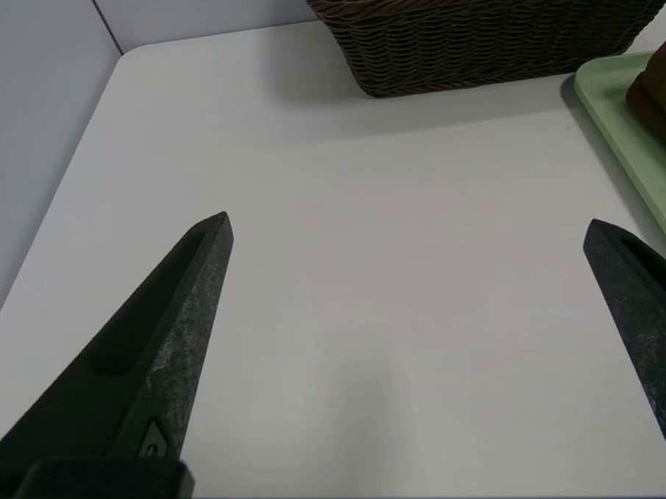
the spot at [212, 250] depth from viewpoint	109 millimetres
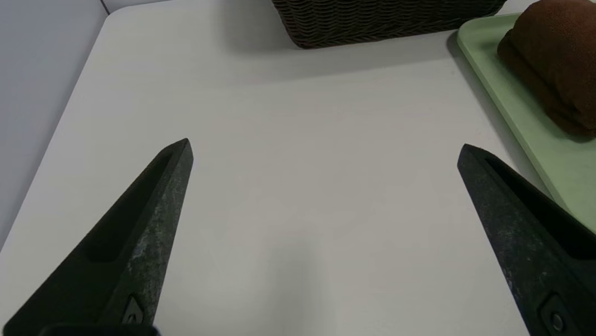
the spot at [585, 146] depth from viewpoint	287 millimetres
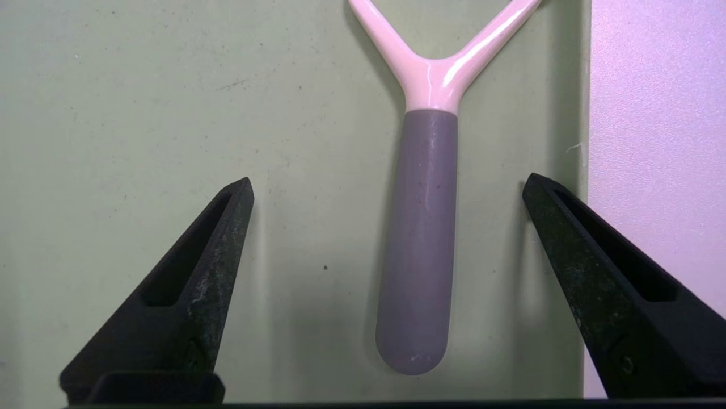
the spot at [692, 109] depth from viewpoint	127 millimetres
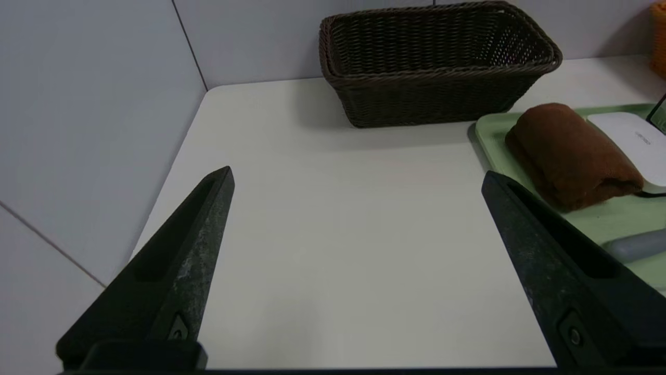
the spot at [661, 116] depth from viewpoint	437 millimetres
